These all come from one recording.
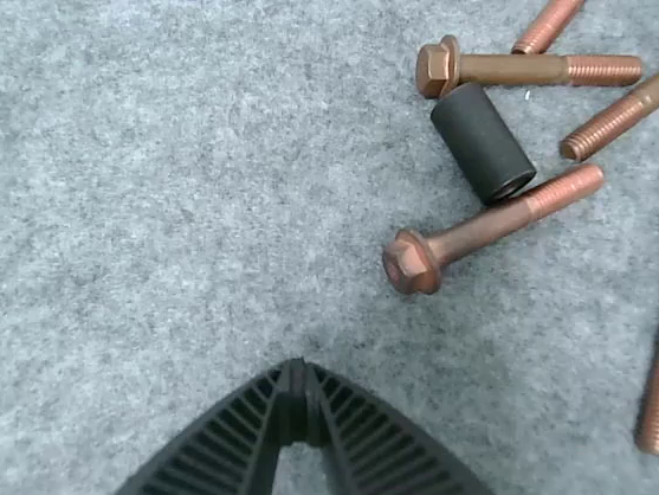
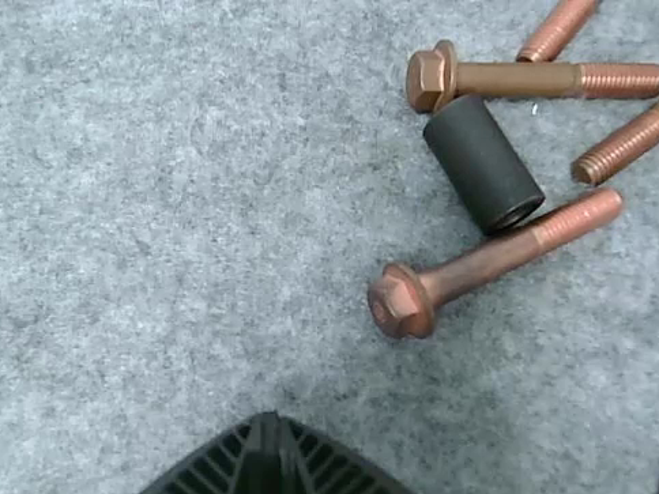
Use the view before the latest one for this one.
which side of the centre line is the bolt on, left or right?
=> right
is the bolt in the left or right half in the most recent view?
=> right
